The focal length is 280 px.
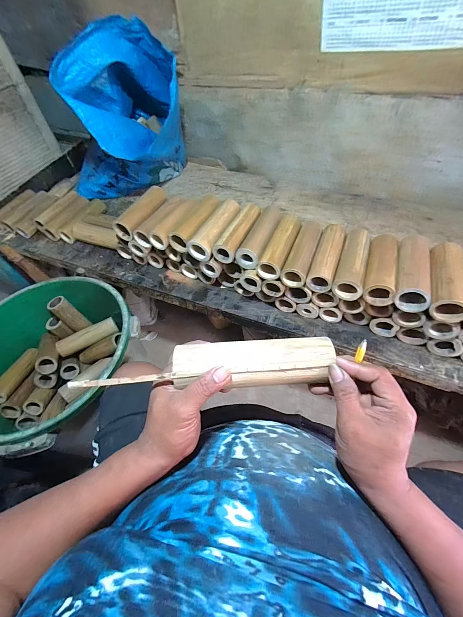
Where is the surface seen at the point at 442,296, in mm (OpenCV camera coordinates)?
(370, -21, 485)

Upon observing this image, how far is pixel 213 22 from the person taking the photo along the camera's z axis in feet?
2.911

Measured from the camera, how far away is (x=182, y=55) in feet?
3.185

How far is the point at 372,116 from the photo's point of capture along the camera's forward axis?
0.844m

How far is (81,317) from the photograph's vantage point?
2.974ft

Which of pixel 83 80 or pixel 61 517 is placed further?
pixel 83 80

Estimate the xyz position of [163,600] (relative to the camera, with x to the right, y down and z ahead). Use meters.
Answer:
(-0.047, 0.201, 0.190)

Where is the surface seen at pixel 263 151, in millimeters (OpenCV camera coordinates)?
(123, -598, 1054)

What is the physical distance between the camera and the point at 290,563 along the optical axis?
22.6cm

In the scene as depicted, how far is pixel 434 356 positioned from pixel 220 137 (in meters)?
1.037

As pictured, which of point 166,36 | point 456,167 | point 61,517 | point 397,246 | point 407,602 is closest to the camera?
point 407,602

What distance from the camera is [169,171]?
1.067 meters

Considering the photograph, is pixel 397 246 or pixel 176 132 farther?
pixel 176 132

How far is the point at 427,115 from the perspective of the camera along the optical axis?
797 millimetres

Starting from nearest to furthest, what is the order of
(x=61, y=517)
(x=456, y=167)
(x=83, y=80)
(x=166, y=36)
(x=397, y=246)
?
(x=61, y=517) → (x=397, y=246) → (x=83, y=80) → (x=456, y=167) → (x=166, y=36)

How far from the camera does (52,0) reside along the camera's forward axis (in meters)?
1.008

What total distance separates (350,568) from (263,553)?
0.072 metres

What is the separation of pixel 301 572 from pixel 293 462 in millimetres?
90

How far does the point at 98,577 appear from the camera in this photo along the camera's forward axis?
0.665 feet

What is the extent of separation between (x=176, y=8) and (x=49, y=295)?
0.980 m

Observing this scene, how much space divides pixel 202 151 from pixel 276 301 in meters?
0.827

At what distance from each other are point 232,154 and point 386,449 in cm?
114.2

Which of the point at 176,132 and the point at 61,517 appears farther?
the point at 176,132
